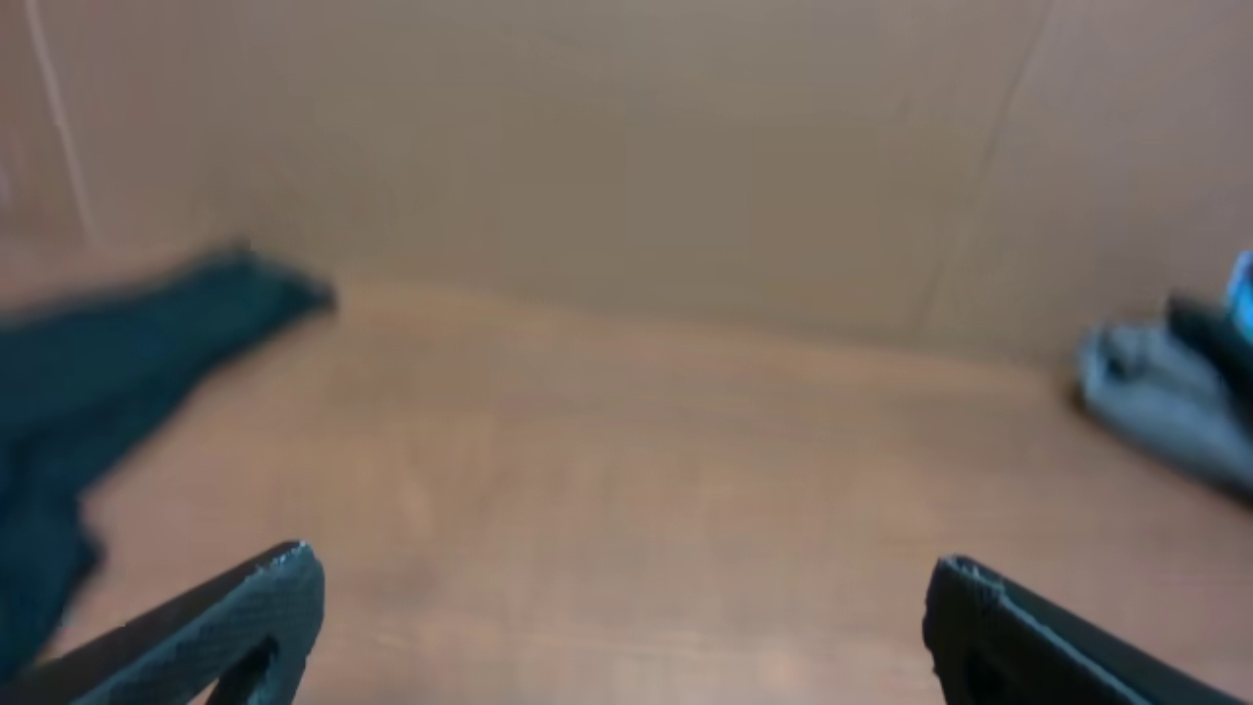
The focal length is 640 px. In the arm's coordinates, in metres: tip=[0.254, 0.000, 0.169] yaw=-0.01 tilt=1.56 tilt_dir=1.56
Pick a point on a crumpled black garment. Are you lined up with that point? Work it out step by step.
Crumpled black garment: at (98, 382)
Where the gripper would land if lowered vertically: below the image
Gap right in the image ≈ -0.280 m
Gap up in the image ≈ 0.242 m
Image right, in the arm's axes = (cos(yaw), sin(yaw)) = (cos(-0.01), sin(-0.01)) = (1.000, -0.010)
Image up, in the arm's axes = (-sin(yaw), cos(yaw)) = (0.010, 1.000)
Move = gap right × image right + gap up × image up = -0.280 × (1.000, -0.010) + 0.242 × (0.010, 1.000) = (-0.278, 0.245) m
New position = tip + move = (0.254, 0.000) + (-0.278, 0.245) = (-0.024, 0.245) m
Length of the move = √((-0.278)² + 0.245²) = 0.371 m
Lined up (within 0.02 m)? 0.371 ≥ 0.02, so no
